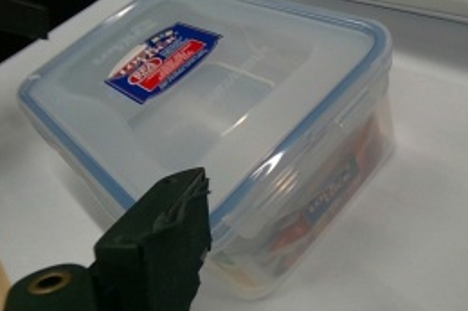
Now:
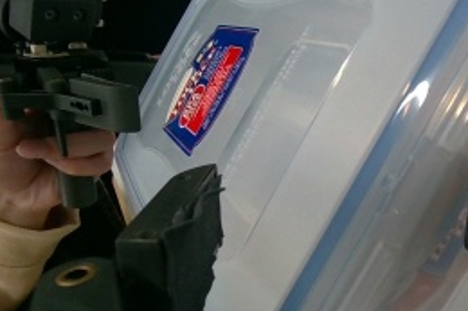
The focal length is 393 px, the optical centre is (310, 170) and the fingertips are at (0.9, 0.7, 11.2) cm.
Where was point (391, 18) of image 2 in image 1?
[323, 58]
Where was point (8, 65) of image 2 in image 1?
out of view
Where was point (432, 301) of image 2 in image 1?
[300, 243]
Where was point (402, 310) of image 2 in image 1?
[283, 239]
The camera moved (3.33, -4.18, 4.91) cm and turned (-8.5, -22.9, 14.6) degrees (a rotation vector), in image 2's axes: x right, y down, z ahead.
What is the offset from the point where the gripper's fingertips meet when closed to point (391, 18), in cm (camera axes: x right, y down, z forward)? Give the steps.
Match in image 1: (323, 58)
Lens distortion: small
Without the rotation = (323, 58) rotated by (8.5, 22.9, -14.6) degrees = (453, -43)
Parallax in x = 453 - 391 = 62 px
Pixels from centre = 453 - 310 = 143 px
Depth = (focal length × move right - pixels from centre × move ahead) / parallax = (393 × 3.33 - 143 × 4.91) / 62 = (1308.69 - 702.13) / 62 = 606.56 / 62 = 9.8 cm
Right of the camera = (x - centre x) × depth / focal length = (391 - 310) × 9.8 / 393 = 2.0 cm
Down from the camera = (y - centre y) × depth / focal length = (18 - 170) × 9.8 / 393 = -3.8 cm
From the fingertips = (right, down, depth) - fingertips = (2.0, -3.8, 9.8) - (0.9, 0.7, 11.2) = (1.1, -4.5, -1.4) cm
Would closing now pinch that exact spot? no
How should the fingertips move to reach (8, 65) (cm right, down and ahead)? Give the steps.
Match in image 1: out of view, so can't triangulate
Depth by eye ≈ 23.1 cm
Right of the camera ≈ -18.0 cm
Down from the camera ≈ -6.2 cm
From the fingertips = (right, down, depth) - fingertips = (-18.0, -6.2, 23.1) - (0.9, 0.7, 11.2) = (-18.9, -6.9, 11.9) cm
Would closing now pinch that exact spot? no
